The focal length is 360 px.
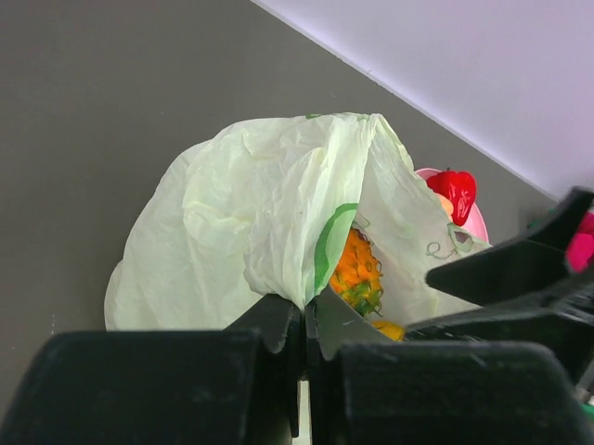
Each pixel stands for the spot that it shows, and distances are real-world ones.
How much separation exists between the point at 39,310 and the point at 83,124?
0.19m

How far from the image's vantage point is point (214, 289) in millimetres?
181

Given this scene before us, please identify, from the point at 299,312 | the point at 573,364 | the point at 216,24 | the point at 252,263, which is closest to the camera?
the point at 299,312

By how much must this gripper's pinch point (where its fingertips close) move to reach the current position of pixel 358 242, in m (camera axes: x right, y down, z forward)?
(0.056, 0.000, 0.216)

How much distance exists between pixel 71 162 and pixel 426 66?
58.6cm

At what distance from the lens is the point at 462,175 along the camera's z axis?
1.849 feet

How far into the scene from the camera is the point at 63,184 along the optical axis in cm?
35.1

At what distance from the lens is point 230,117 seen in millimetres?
476

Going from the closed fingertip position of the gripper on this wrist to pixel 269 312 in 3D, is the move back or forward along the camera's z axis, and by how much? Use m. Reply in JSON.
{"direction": "back", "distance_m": 0.057}

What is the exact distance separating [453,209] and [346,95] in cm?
25.6

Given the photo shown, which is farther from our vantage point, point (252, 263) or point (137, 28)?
point (137, 28)

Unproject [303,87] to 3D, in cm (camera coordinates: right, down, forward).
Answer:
(0.3, -21.1, 56.4)

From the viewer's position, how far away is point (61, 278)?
324mm

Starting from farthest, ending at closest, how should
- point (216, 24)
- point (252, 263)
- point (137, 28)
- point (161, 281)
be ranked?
point (216, 24)
point (137, 28)
point (161, 281)
point (252, 263)

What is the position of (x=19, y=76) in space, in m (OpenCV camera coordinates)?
(-0.288, -0.149, 0.365)

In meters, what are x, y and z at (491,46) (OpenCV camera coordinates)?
(0.317, -0.295, 0.600)

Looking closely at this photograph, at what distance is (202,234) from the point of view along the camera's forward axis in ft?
0.58

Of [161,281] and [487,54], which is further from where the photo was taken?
[487,54]

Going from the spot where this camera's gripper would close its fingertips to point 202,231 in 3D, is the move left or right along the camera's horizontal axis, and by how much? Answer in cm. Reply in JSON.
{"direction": "left", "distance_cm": 4.9}

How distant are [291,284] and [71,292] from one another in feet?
1.00

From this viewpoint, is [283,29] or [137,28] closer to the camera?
[137,28]

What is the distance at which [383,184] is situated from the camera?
0.26 meters

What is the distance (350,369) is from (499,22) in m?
0.70

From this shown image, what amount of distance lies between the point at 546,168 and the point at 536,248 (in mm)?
710

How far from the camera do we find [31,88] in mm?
366

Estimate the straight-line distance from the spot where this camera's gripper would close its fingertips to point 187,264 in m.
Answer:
0.07

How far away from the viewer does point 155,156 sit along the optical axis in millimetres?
407
